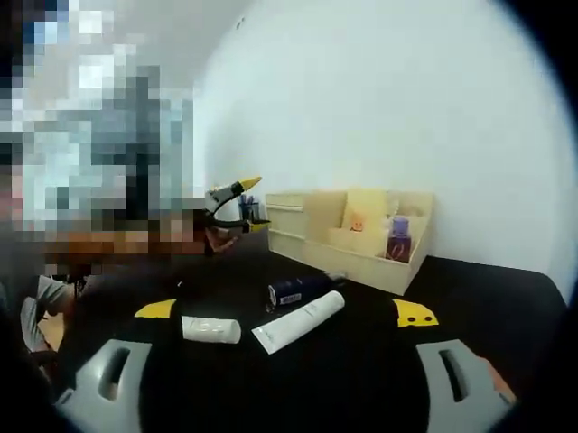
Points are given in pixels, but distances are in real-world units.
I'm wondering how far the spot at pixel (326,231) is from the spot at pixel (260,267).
16.5 centimetres

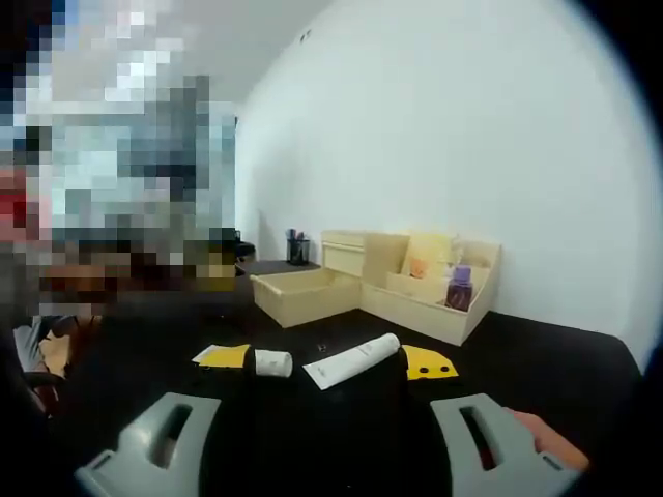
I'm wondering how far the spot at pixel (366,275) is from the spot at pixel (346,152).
50.5 centimetres

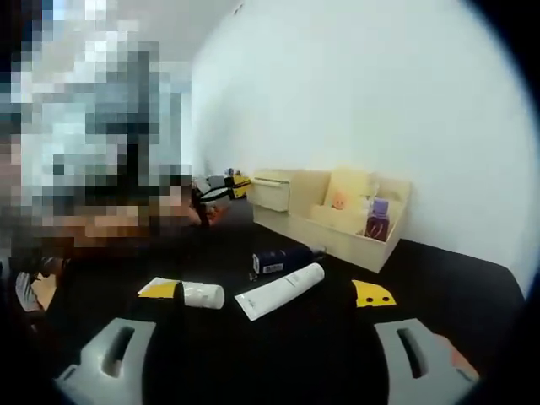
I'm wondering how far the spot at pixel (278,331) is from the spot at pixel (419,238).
41.1 centimetres

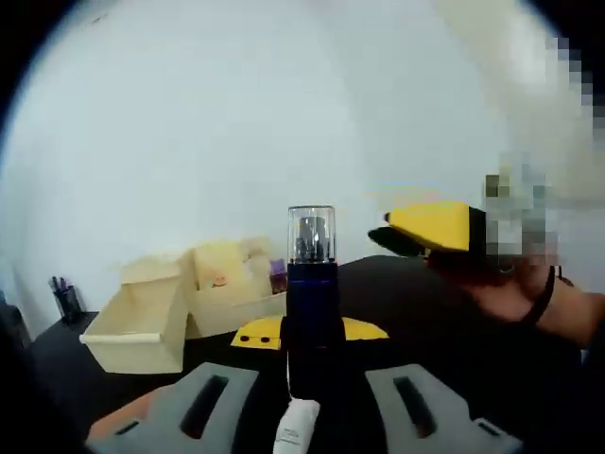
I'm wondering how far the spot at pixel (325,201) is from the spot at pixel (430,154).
35.1 centimetres

